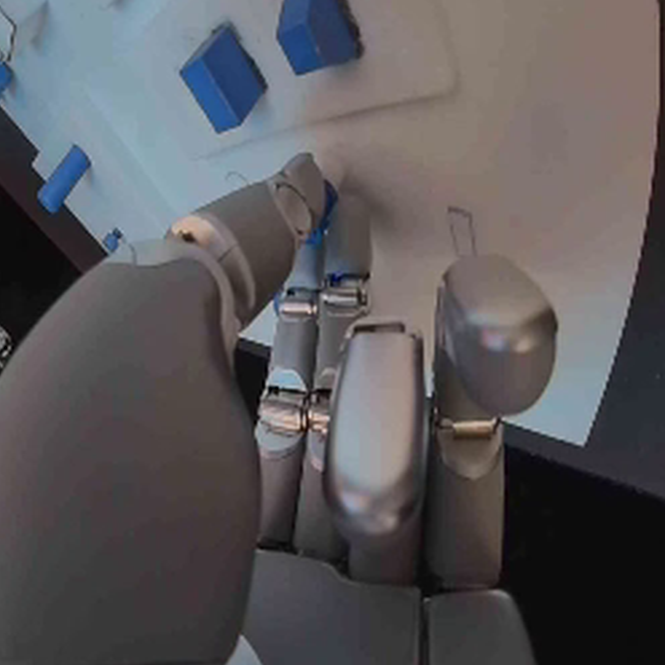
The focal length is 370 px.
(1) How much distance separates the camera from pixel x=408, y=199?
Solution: about 5.0 in
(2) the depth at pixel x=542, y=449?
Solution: about 9.1 in
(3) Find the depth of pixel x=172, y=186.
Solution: about 7.4 in
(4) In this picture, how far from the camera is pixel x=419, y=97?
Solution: about 3.8 in
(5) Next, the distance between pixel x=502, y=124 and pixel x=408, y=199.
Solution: about 1.7 in
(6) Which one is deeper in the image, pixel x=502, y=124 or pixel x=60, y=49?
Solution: pixel x=60, y=49
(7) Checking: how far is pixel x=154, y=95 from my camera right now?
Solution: about 5.0 in
